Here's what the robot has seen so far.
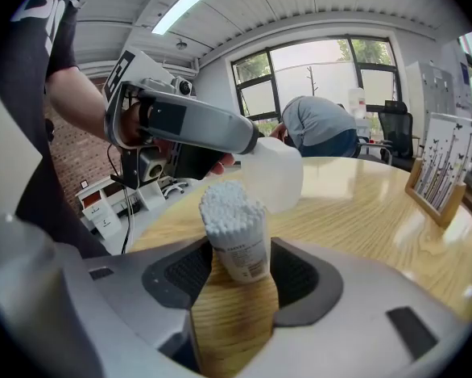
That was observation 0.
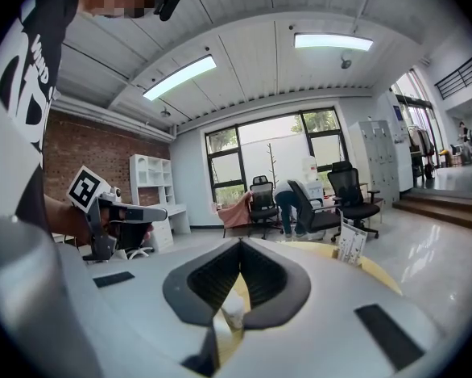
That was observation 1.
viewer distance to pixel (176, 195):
3.39 m
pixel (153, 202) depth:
2.76 m
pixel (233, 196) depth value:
3.27 m
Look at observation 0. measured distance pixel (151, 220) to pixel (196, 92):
3.40 m
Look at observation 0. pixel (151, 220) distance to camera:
1.58 m
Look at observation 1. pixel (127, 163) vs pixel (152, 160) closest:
Pixel (127, 163)
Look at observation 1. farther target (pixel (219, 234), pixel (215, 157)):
Pixel (215, 157)
